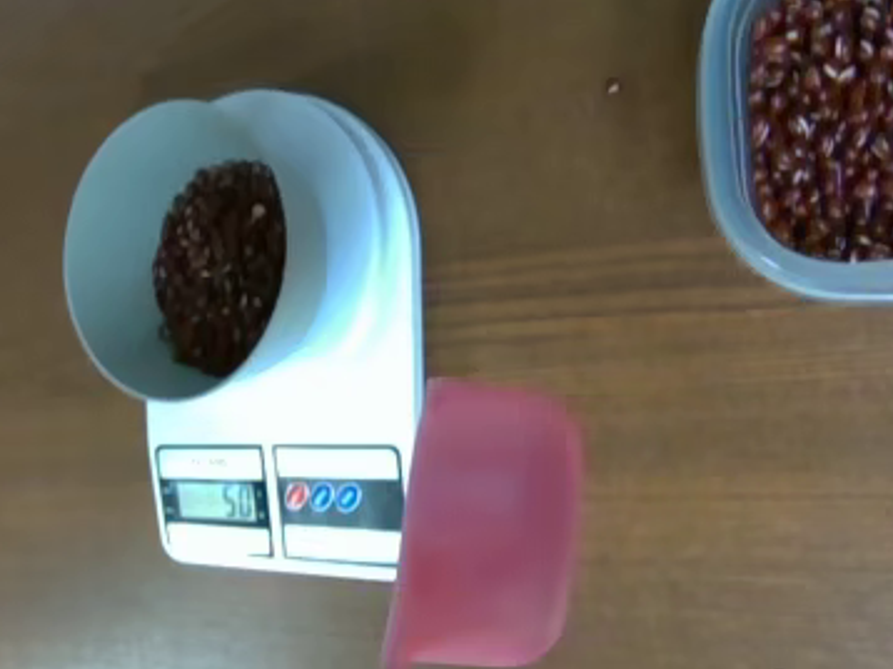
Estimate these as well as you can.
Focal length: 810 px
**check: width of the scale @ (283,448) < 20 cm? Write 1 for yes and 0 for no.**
1

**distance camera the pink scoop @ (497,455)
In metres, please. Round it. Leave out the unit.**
0.12

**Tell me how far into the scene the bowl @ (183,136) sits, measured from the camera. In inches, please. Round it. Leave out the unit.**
13

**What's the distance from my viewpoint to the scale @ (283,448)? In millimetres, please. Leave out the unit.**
383

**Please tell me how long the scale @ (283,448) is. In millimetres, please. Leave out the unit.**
223

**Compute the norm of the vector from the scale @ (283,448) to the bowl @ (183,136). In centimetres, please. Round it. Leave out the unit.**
14

